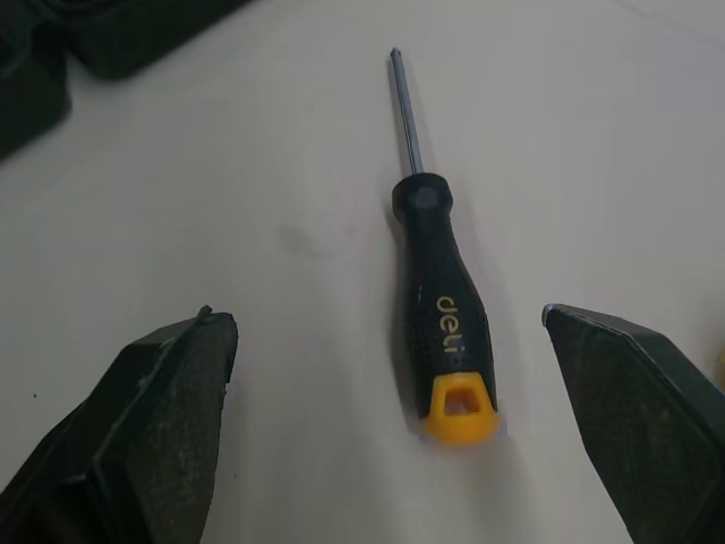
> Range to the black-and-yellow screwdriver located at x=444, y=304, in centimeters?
12.1 cm.
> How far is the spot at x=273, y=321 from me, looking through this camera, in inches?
5.5 in.
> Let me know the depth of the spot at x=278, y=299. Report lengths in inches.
5.7 in.
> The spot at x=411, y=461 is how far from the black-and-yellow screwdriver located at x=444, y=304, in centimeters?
4.4 cm.
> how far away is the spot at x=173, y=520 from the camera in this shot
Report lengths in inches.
2.5 in.
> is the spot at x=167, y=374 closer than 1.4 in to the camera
No.
